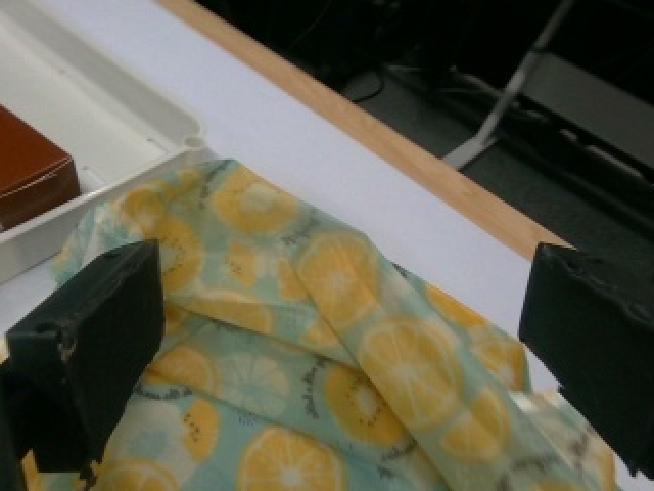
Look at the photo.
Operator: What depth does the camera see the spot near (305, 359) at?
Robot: Looks like 0.25 metres.
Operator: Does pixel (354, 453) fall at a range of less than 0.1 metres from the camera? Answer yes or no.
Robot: no
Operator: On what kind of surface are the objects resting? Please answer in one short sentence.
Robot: The objects are resting on a white tabletop with a wood-coloured edge.
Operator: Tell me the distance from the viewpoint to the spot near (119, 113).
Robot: Somewhere near 0.35 metres.
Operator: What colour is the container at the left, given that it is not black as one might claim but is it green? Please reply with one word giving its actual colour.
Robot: White
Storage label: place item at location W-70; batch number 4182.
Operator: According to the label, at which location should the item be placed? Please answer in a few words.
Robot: Location W-70
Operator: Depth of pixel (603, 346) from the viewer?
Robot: Its depth is about 0.07 metres.
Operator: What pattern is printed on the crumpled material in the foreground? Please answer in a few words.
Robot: Yellow citrus and fruit slices
